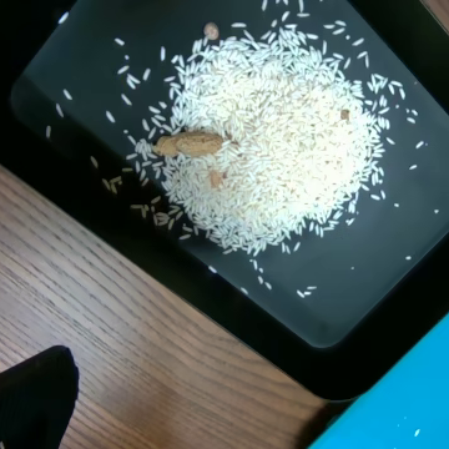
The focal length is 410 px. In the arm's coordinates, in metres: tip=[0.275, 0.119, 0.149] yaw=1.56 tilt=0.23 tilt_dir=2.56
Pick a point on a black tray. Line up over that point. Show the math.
Black tray: at (336, 337)
Spot straight below the gripper: (237, 216)
Error right in the image ≈ 0.066 m
Error up in the image ≈ -0.086 m
Image right, in the arm's axes = (cos(yaw), sin(yaw)) = (cos(1.56), sin(1.56)) = (0.011, 1.000)
Image up, in the arm's axes = (-sin(yaw), cos(yaw)) = (-1.000, 0.011)
Move = error right × image right + error up × image up = 0.066 × (0.011, 1.000) + (-0.086) × (-1.000, 0.011) = (0.087, 0.065) m
Goal = tip + move = (0.275, 0.119) + (0.087, 0.065) = (0.362, 0.184) m
Distance to move = √(0.087² + 0.065²) = 0.109 m
Lined up to begin with (within 0.02 m)? 0.109 ≥ 0.02, so no
